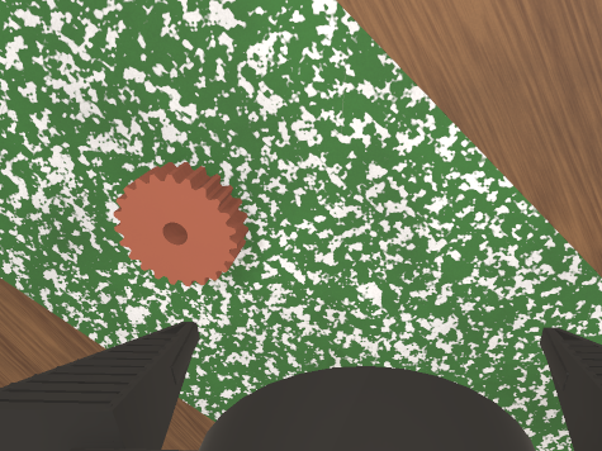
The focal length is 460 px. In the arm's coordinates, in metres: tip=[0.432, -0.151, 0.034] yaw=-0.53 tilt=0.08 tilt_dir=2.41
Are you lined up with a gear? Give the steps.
Gear: pixel (188, 208)
Going straight down, the gripper lands at: (382, 227)
Error right in the picture ≈ -0.081 m
Error up in the picture ≈ 0.012 m
Picture right, in the arm's axes = (cos(yaw), sin(yaw)) = (cos(-0.53), sin(-0.53)) = (0.863, -0.506)
Picture up, in the arm's axes = (-sin(yaw), cos(yaw)) = (0.506, 0.863)
Move = error right × picture right + error up × picture up = -0.081 × (0.863, -0.506) + 0.012 × (0.506, 0.863) = (-0.064, 0.051) m
Goal = tip + move = (0.432, -0.151) + (-0.064, 0.051) = (0.368, -0.100) m
Length of the move = √((-0.064)² + 0.051²) = 0.082 m
Lined up (within 0.02 m)? 0.082 ≥ 0.02, so no
